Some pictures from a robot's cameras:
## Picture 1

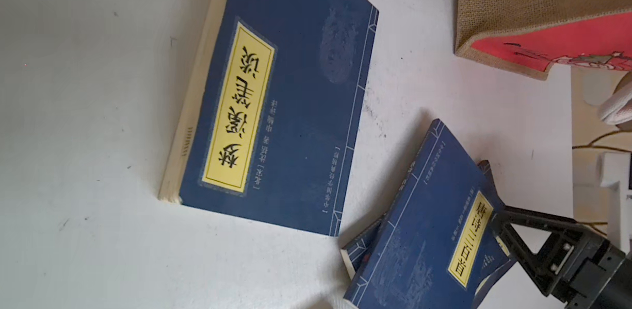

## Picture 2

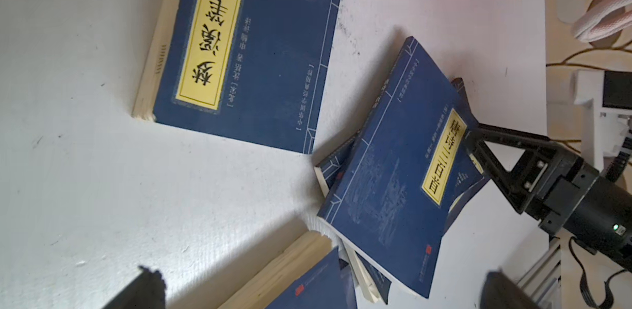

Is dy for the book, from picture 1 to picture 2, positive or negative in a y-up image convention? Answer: positive
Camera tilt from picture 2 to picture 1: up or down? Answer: up
